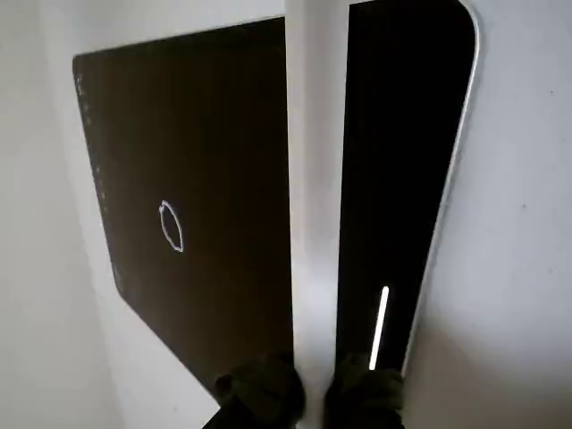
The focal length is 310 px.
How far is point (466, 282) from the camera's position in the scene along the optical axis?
0.103 m

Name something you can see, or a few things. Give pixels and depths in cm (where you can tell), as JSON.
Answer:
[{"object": "ipad", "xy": [214, 134], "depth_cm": 14.0}, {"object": "pencil", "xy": [315, 178]}]

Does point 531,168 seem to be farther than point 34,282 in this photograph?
No

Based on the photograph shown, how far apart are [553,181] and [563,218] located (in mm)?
10

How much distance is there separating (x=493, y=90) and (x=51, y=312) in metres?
0.496

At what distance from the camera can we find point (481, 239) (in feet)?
0.314

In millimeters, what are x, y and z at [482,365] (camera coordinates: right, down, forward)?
(76, 45, 107)

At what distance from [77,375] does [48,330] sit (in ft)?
0.280

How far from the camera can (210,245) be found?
0.559ft

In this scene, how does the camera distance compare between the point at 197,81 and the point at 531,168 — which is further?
the point at 197,81

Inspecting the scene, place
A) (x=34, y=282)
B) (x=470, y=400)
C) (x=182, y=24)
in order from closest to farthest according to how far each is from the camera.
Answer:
(x=470, y=400) → (x=182, y=24) → (x=34, y=282)

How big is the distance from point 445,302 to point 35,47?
0.436 metres

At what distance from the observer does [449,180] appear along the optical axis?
9.4 cm

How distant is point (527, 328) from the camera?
0.094 metres

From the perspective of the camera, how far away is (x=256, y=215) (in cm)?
13.5

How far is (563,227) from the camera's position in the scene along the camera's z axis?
0.266 feet

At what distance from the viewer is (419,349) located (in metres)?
0.122

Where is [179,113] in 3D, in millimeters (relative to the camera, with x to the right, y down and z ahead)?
(-42, -62, 158)
